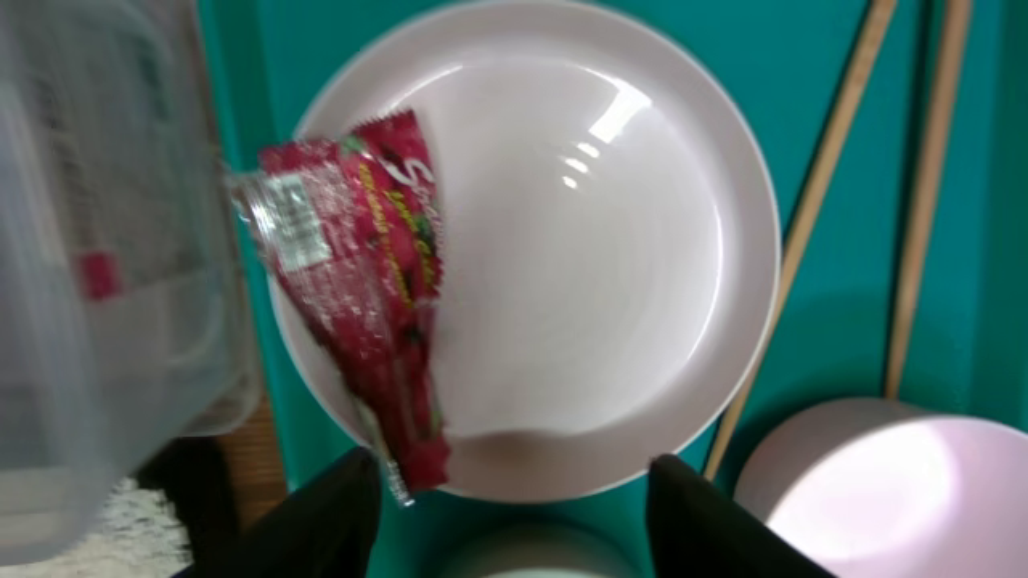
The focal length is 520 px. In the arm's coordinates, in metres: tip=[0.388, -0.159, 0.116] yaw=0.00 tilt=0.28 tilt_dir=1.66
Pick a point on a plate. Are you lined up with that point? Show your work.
Plate: at (612, 249)
Where the gripper would land: (521, 323)
Error right in the image ≈ 0.036 m
Error up in the image ≈ 0.030 m
Image right, in the arm's axes = (cos(yaw), sin(yaw)) = (cos(0.00), sin(0.00)) = (1.000, 0.000)
Image up, in the arm's axes = (-sin(yaw), cos(yaw)) = (0.000, 1.000)
Move = error right · image right + error up · image up = 0.036 · (1.000, 0.000) + 0.030 · (0.000, 1.000) = (0.036, 0.030) m
Target = tip + move = (0.388, -0.159) + (0.036, 0.030) = (0.424, -0.129) m
Distance to move = √(0.036² + 0.030²) = 0.047 m
Lined up (within 0.02 m)? 0.047 ≥ 0.02, so no
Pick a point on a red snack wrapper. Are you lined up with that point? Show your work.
Red snack wrapper: at (341, 211)
Where the gripper would land: (521, 323)
Error right in the image ≈ -0.060 m
Error up in the image ≈ 0.045 m
Image right, in the arm's axes = (cos(yaw), sin(yaw)) = (cos(0.00), sin(0.00)) = (1.000, 0.000)
Image up, in the arm's axes = (-sin(yaw), cos(yaw)) = (0.000, 1.000)
Move = error right · image right + error up · image up = -0.060 · (1.000, 0.000) + 0.045 · (0.000, 1.000) = (-0.060, 0.045) m
Target = tip + move = (0.388, -0.159) + (-0.060, 0.045) = (0.328, -0.114) m
Distance to move = √((-0.060)² + 0.045²) = 0.075 m
Lined up (within 0.02 m)? 0.075 ≥ 0.02, so no
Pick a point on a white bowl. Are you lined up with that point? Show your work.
White bowl: at (884, 482)
Where the gripper would land: (521, 323)
Error right in the image ≈ 0.151 m
Error up in the image ≈ -0.064 m
Image right, in the arm's axes = (cos(yaw), sin(yaw)) = (cos(0.00), sin(0.00)) = (1.000, 0.000)
Image up, in the arm's axes = (-sin(yaw), cos(yaw)) = (0.000, 1.000)
Move = error right · image right + error up · image up = 0.151 · (1.000, 0.000) + (-0.064) · (0.000, 1.000) = (0.151, -0.064) m
Target = tip + move = (0.388, -0.159) + (0.151, -0.064) = (0.539, -0.223) m
Distance to move = √(0.151² + (-0.064)²) = 0.164 m
Lined up (within 0.02 m)? 0.164 ≥ 0.02, so no
